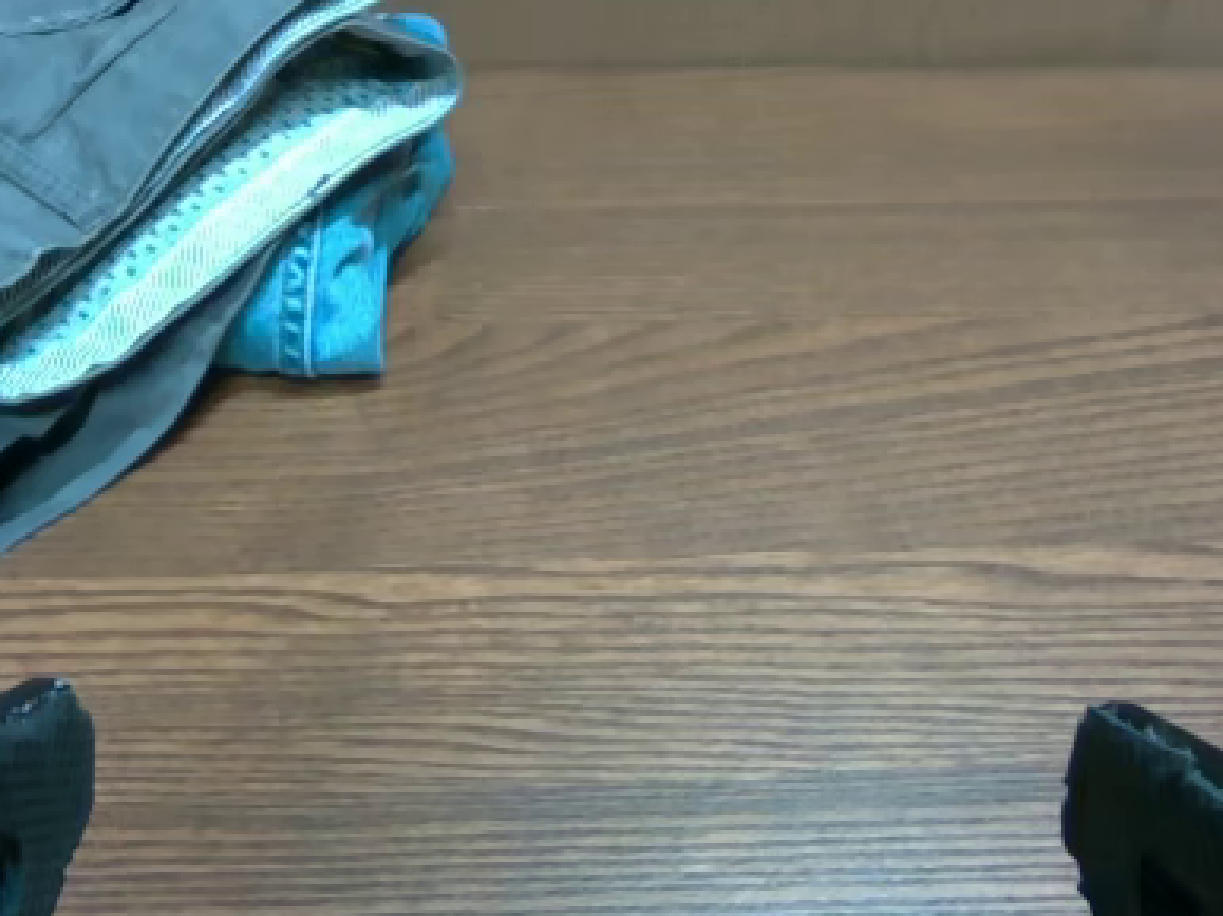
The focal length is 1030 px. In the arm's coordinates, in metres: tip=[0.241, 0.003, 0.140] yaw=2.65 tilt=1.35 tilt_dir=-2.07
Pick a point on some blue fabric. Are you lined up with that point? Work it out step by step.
Blue fabric: at (305, 331)
Spot straight below the gripper: below the image
Offset right in the image ≈ -0.096 m
Offset up in the image ≈ 0.238 m
Image right, in the arm's axes = (cos(yaw), sin(yaw)) = (cos(2.65), sin(2.65)) = (-0.882, 0.472)
Image up, in the arm's axes = (-sin(yaw), cos(yaw)) = (-0.472, -0.882)
Move = offset right × image right + offset up × image up = -0.096 × (-0.882, 0.472) + 0.238 × (-0.472, -0.882) = (-0.028, -0.255) m
New position = tip + move = (0.241, 0.003) + (-0.028, -0.255) = (0.213, -0.252) m
Length of the move = √((-0.028)² + (-0.255)²) = 0.257 m
Lined up (within 0.02 m)? 0.257 ≥ 0.02, so no
